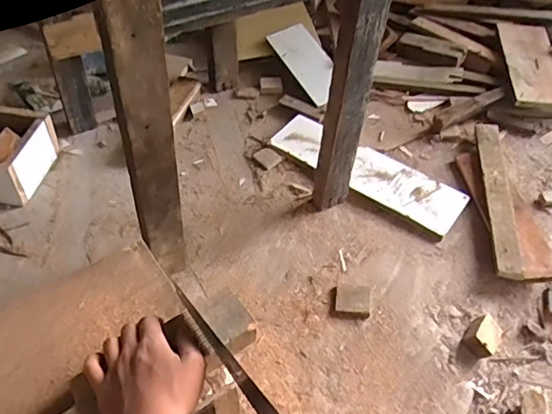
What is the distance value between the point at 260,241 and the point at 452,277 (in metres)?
0.34

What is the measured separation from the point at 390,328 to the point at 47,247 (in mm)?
610

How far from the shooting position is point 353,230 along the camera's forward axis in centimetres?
95.2

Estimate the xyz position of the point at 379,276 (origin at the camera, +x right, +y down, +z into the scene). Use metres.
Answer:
(0.178, 0.120, 0.883)

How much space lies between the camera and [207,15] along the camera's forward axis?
59.4 centimetres

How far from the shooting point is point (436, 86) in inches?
47.69

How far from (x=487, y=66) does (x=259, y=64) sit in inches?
21.23

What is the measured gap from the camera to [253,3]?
0.62 meters

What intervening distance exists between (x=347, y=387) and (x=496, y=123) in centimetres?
67.3

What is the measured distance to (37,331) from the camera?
22.39 inches

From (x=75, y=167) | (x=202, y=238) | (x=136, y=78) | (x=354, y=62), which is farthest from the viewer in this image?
(x=75, y=167)

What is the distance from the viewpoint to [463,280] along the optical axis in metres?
0.89

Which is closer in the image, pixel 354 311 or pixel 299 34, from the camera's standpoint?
pixel 354 311

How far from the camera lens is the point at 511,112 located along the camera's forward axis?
111.7 cm

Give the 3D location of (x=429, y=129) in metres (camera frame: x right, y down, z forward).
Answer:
(0.333, -0.169, 1.112)

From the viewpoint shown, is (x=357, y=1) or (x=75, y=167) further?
(x=75, y=167)

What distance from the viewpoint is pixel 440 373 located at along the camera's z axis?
772 millimetres

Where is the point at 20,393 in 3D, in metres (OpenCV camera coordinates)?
(-0.262, 0.191, 0.525)

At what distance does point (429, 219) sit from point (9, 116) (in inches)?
32.70

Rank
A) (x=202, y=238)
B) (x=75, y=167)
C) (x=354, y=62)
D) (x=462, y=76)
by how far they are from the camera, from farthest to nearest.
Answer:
1. (x=462, y=76)
2. (x=75, y=167)
3. (x=202, y=238)
4. (x=354, y=62)

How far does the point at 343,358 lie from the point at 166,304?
31.9 cm

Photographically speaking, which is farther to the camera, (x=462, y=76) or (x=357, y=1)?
(x=462, y=76)

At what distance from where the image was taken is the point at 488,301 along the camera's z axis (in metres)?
0.87
